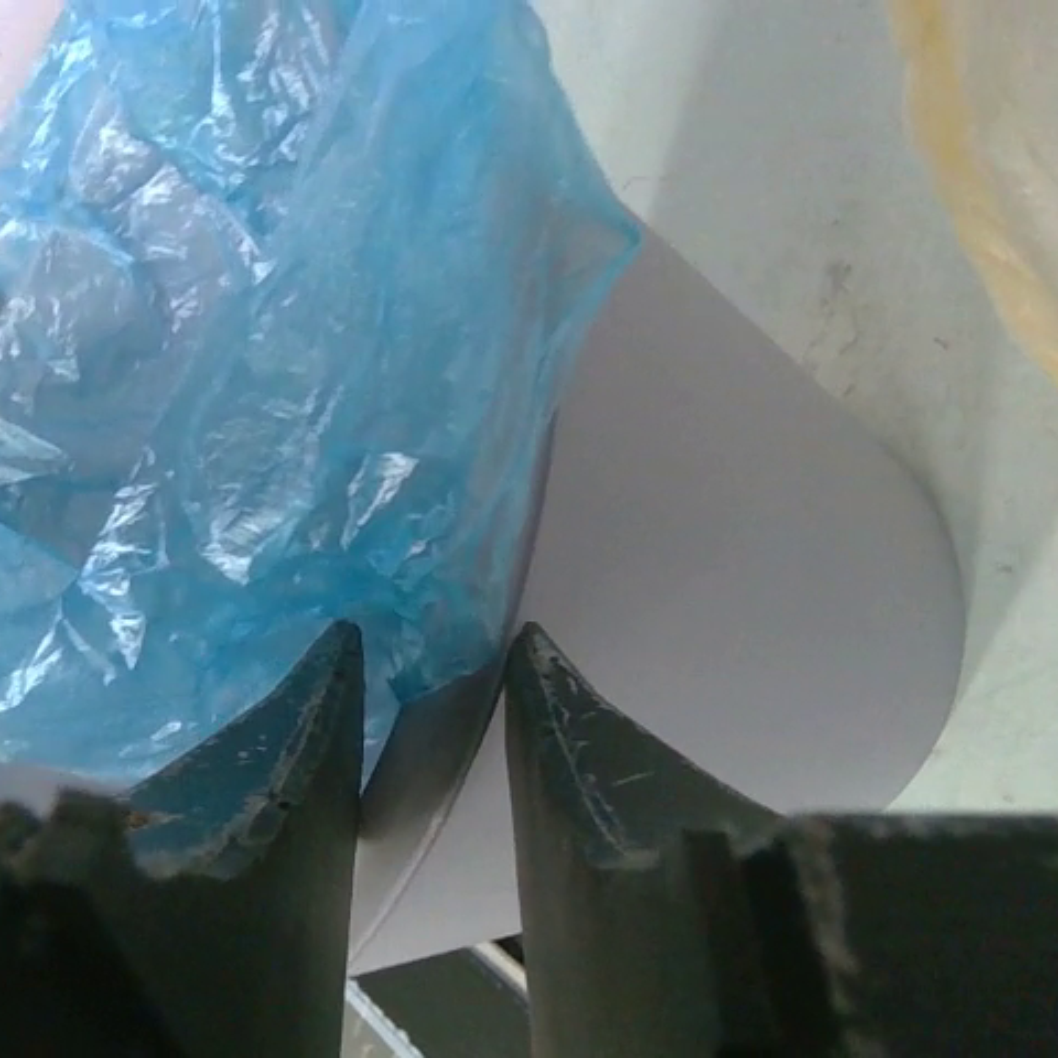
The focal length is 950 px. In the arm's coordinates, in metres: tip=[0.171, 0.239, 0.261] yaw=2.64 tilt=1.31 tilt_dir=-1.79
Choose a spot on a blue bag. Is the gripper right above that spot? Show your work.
Blue bag: at (223, 375)
Going straight down, the gripper lands at: (702, 682)
Error right in the image ~ -0.009 m
Error up in the image ~ 0.037 m
Image right, in the arm's axes = (cos(yaw), sin(yaw)) = (cos(2.64), sin(2.64)) = (-0.877, 0.481)
Image up, in the arm's axes = (-sin(yaw), cos(yaw)) = (-0.481, -0.877)
Move = error right * image right + error up * image up = -0.009 * (-0.877, 0.481) + 0.037 * (-0.481, -0.877) = (-0.010, -0.037) m
Goal = tip + move = (0.171, 0.239) + (-0.010, -0.037) = (0.161, 0.202) m
Length of the move = sqrt((-0.010)**2 + (-0.037)**2) = 0.038 m
Lined up (within 0.02 m)? 0.038 >= 0.02, so no
